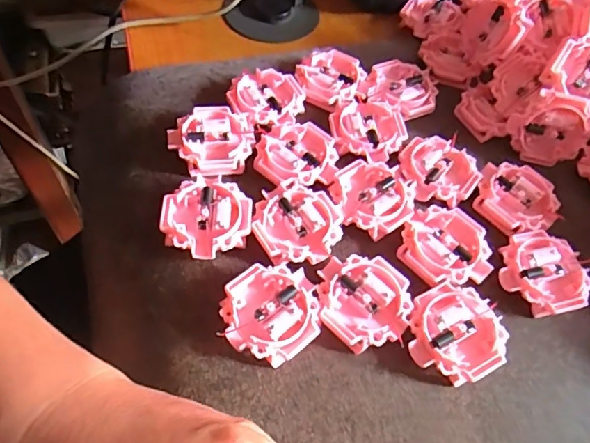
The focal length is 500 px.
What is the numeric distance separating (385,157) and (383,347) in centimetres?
13.3

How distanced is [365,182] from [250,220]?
8.3 cm

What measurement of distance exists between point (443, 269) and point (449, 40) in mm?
217

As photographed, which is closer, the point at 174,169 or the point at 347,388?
the point at 347,388

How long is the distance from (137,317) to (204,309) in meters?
0.039

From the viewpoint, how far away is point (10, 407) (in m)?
0.196

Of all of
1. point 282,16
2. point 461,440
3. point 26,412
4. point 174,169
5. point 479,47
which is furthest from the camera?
point 282,16

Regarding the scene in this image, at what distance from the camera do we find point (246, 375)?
0.264m

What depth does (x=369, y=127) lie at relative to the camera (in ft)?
1.152

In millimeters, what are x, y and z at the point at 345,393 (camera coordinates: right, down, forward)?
(27, 91, 265)

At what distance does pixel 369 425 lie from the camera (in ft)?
0.848

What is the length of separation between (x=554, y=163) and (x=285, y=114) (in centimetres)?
19.8

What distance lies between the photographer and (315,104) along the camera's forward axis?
14.50 inches

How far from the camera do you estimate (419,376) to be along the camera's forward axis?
274mm

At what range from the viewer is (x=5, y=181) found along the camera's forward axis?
0.902 metres

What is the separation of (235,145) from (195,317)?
0.385ft

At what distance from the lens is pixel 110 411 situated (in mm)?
195

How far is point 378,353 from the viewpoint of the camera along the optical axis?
278mm

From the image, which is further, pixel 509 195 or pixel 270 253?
pixel 509 195

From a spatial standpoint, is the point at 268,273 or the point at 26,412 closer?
the point at 26,412

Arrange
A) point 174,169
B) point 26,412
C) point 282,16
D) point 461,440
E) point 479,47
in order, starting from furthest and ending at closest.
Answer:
point 282,16 → point 479,47 → point 174,169 → point 461,440 → point 26,412

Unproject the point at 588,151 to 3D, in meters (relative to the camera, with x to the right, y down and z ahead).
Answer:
(0.212, -0.051, 0.363)

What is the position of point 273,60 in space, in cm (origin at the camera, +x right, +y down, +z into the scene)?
(-1.7, -12.8, 40.0)
